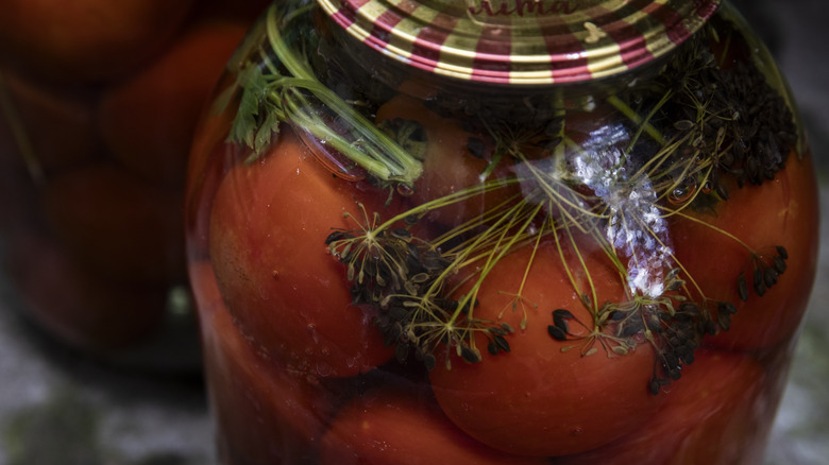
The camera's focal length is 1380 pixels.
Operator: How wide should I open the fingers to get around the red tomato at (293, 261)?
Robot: about 0.054 metres
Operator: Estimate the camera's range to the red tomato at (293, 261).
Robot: about 0.322 metres
